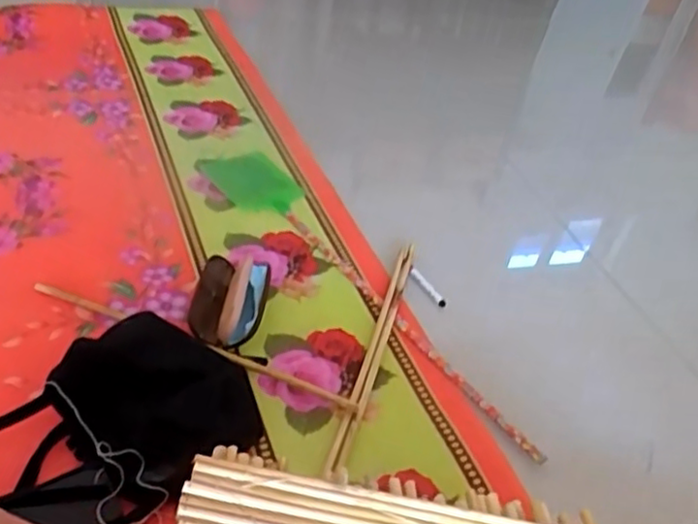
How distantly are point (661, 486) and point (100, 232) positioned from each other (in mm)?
879

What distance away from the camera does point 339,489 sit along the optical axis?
49.3cm

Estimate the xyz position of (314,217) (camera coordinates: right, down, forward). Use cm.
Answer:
(-6.0, -7.6, 115.6)

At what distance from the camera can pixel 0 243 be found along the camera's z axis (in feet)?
3.21

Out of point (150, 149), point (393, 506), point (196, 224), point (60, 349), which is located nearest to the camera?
point (393, 506)

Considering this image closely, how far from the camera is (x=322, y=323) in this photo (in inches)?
37.13

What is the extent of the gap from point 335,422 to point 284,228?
0.40m

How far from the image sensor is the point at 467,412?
882mm

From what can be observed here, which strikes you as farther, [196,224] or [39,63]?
[39,63]

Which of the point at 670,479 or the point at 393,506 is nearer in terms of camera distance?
the point at 393,506

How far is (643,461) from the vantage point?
89.4 centimetres

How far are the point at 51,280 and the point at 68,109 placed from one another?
0.49 meters

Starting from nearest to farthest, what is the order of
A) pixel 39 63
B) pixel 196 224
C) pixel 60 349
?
pixel 60 349, pixel 196 224, pixel 39 63

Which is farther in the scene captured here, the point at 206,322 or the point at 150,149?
the point at 150,149

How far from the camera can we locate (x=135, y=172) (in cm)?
116.8

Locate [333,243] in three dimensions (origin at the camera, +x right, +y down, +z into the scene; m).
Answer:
(-0.027, -0.031, 1.109)

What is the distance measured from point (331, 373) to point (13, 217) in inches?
21.42

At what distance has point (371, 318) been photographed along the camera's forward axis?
3.180ft

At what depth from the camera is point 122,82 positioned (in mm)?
1365

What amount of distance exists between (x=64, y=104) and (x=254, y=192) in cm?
43.5

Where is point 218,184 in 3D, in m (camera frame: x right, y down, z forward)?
(-0.229, -0.135, 1.171)

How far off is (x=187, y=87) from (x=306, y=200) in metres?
0.42

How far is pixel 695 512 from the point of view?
83.0 centimetres
